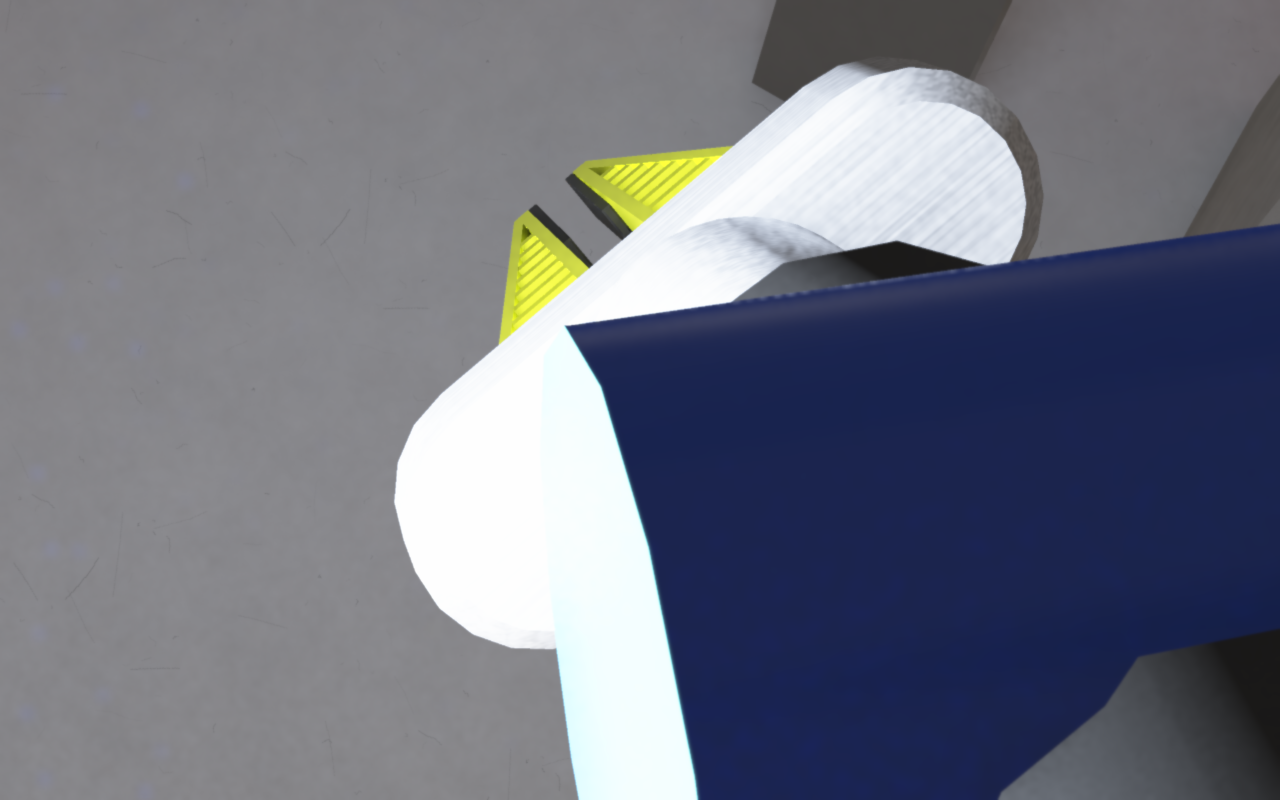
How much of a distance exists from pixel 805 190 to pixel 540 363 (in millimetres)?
50

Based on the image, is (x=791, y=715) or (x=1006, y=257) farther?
(x=1006, y=257)

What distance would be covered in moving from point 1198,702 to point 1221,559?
0.014 metres

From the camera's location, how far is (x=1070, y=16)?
2.046 m

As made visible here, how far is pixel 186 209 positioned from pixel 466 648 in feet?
1.384

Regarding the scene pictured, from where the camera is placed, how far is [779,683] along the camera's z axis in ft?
0.643

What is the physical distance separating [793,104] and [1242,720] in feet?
0.693

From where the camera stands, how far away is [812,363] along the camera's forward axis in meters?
0.215

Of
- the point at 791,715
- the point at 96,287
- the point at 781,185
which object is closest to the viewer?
the point at 791,715

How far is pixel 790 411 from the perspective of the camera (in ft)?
0.691

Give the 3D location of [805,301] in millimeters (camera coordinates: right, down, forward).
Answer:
(16, -10, 231)

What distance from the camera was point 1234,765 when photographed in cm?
19.0

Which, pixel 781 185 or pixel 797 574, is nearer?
pixel 797 574

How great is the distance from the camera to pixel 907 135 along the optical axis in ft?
1.237

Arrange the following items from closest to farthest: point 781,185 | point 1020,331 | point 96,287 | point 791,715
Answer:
point 791,715 → point 1020,331 → point 781,185 → point 96,287

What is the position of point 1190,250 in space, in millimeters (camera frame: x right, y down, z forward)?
(54, -15, 236)

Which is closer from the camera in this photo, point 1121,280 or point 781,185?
point 1121,280

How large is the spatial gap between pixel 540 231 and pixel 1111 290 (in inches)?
10.91

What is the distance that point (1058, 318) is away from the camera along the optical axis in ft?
0.721

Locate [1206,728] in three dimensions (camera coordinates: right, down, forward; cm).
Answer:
(4.6, 2.7, 19.3)

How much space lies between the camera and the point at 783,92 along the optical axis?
1.974m

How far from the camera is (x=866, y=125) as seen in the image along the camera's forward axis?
1.231ft

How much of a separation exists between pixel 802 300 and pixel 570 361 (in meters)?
0.023
